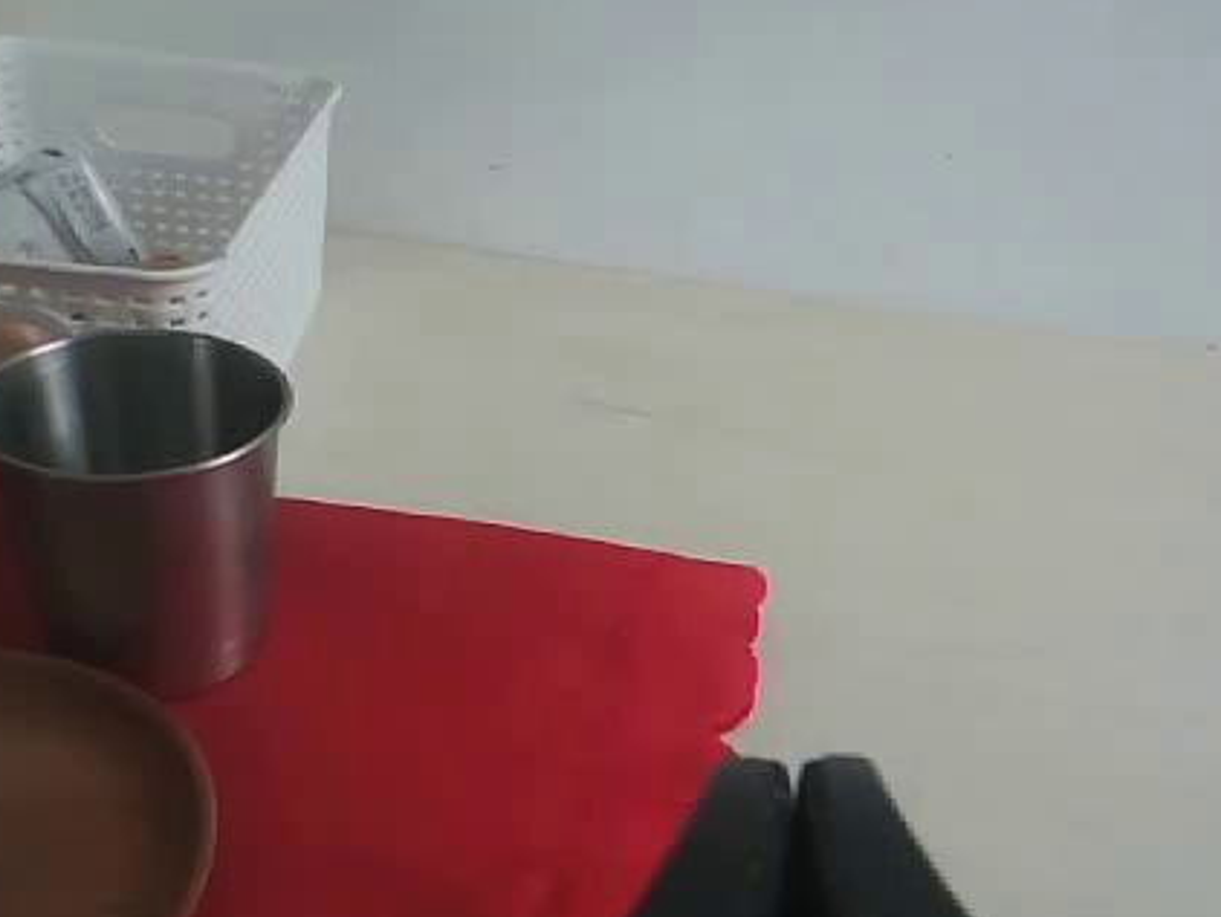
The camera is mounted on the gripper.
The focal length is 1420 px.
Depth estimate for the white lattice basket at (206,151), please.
61.5 cm
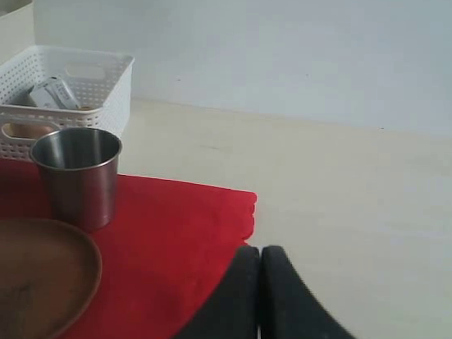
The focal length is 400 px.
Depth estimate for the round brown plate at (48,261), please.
34.7 cm
